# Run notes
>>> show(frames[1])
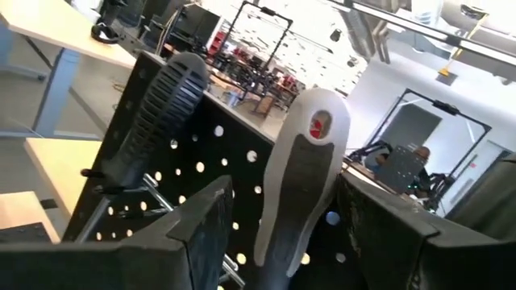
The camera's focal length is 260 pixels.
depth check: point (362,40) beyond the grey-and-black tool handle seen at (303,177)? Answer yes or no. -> Yes
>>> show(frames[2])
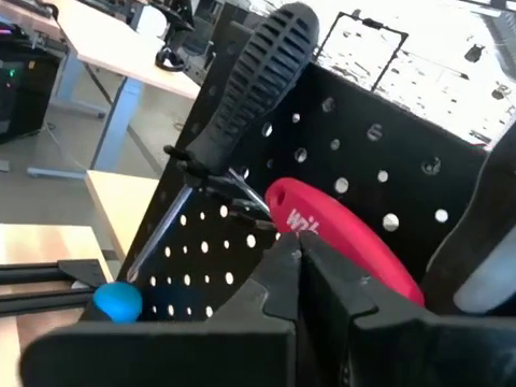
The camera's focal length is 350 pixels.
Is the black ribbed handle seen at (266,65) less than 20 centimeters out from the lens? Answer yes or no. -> Yes
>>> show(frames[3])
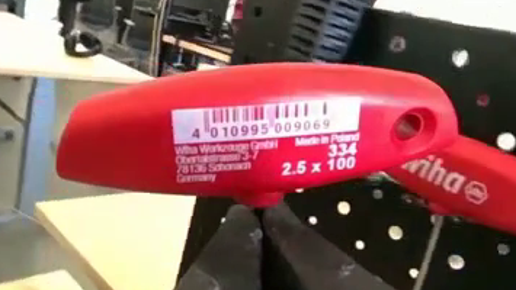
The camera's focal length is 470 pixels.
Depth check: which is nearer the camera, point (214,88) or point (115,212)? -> Point (214,88)
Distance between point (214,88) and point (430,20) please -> 15 centimeters
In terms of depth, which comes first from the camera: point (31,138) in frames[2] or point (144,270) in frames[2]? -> Point (144,270) in frames[2]
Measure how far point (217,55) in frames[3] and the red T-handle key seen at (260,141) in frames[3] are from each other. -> 343 centimeters
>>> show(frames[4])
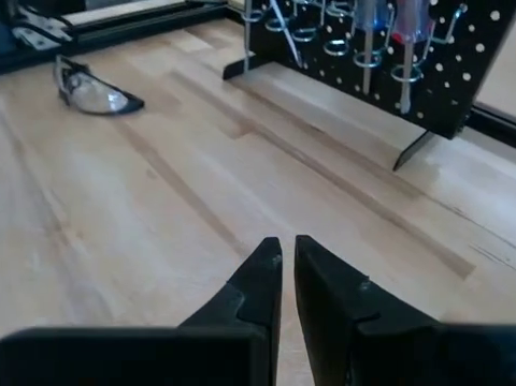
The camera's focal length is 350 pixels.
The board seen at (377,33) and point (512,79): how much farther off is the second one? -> 16 centimeters
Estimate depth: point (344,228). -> 29 centimeters
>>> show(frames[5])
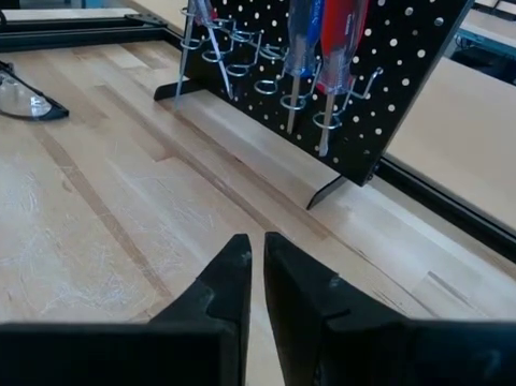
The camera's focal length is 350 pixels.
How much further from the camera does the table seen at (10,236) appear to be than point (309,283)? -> 18 centimeters
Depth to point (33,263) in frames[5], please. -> 24 centimeters
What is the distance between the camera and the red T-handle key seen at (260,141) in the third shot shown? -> 9 centimeters
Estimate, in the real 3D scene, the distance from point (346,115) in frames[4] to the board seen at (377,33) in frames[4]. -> 11 centimeters
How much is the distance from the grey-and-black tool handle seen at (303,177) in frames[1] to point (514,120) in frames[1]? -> 438 centimeters
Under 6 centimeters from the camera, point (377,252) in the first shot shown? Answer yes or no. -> No
